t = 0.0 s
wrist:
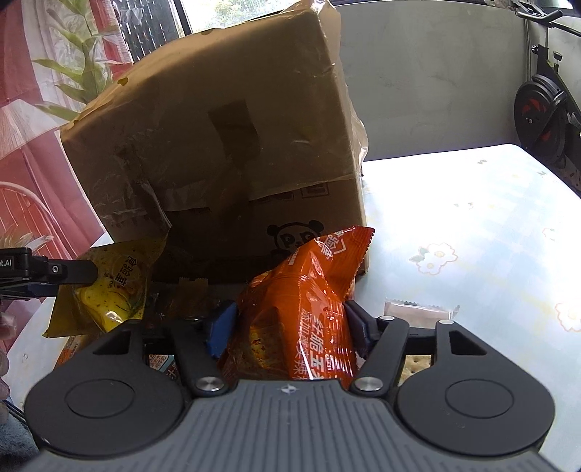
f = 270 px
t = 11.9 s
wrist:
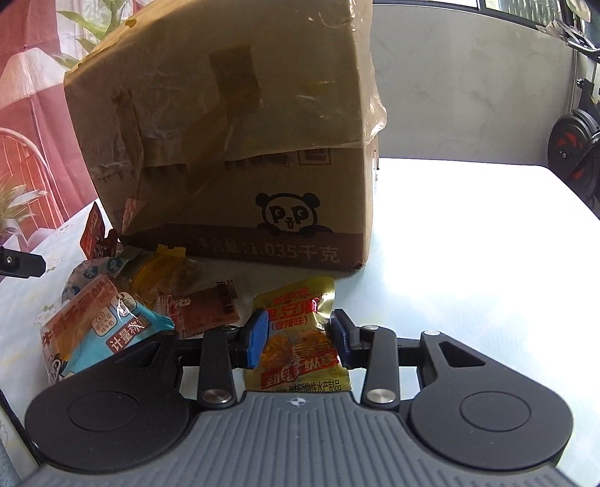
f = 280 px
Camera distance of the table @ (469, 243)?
20.6 cm

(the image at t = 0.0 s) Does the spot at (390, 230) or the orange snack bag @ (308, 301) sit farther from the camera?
the spot at (390, 230)

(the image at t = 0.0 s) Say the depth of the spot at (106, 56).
52.8 cm

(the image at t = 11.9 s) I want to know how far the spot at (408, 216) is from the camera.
25.3 cm

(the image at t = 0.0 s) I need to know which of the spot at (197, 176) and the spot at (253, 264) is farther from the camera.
the spot at (253, 264)

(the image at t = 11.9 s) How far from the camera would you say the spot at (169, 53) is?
13.3 cm

